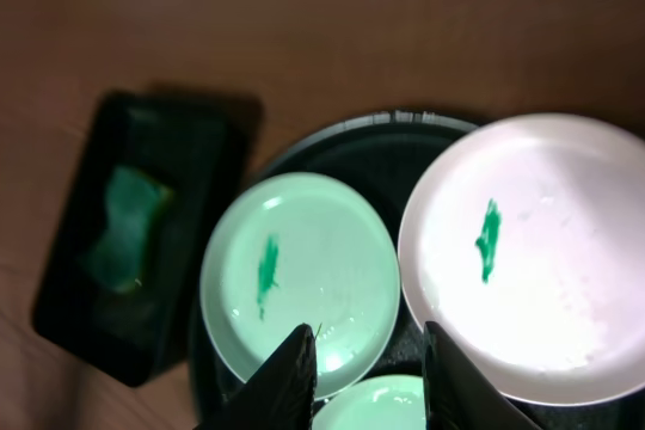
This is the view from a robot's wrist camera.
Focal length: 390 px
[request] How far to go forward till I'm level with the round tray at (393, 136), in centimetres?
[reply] 25.1 centimetres
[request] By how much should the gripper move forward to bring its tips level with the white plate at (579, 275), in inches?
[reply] 5.7 inches
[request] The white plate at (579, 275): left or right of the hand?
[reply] right
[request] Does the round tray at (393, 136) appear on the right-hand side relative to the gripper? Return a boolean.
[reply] true
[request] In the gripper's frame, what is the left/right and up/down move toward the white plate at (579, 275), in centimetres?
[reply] right: 14.4 centimetres, then down: 7.2 centimetres
